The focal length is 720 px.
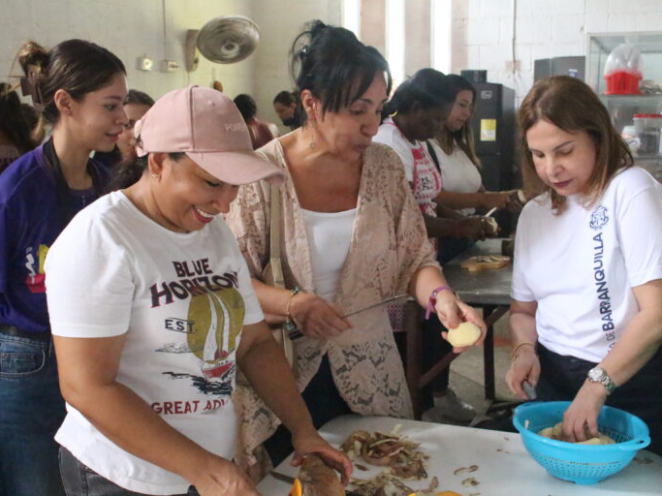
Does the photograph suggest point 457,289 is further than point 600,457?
Yes

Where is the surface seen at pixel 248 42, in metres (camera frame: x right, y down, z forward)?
(-0.75, -1.87, 6.54)

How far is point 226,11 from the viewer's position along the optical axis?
24.1ft

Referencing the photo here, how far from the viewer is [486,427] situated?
1.98 meters

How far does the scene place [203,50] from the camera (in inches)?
254

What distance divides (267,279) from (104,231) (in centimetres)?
64

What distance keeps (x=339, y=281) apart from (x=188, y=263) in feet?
1.88

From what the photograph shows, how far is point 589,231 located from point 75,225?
1.16m

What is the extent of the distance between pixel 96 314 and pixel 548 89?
1182mm

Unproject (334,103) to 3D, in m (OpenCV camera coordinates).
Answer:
(0.01, -0.35, 1.76)

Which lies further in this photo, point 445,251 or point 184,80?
point 184,80

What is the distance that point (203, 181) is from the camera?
4.17 ft

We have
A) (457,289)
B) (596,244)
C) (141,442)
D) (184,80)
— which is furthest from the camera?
(184,80)

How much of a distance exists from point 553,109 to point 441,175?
196 centimetres

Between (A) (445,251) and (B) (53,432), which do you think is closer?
(B) (53,432)

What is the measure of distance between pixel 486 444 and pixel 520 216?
0.62 metres

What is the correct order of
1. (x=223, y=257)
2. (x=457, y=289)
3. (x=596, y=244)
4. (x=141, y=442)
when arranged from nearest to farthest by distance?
(x=141, y=442) < (x=223, y=257) < (x=596, y=244) < (x=457, y=289)

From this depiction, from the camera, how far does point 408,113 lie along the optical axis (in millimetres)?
3169

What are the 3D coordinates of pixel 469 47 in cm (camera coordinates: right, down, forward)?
(143, -207, 744)

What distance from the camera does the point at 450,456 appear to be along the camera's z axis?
1650 millimetres

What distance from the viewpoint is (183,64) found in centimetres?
666

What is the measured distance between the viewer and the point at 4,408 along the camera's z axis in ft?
5.83

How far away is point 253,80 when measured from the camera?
7.92 meters
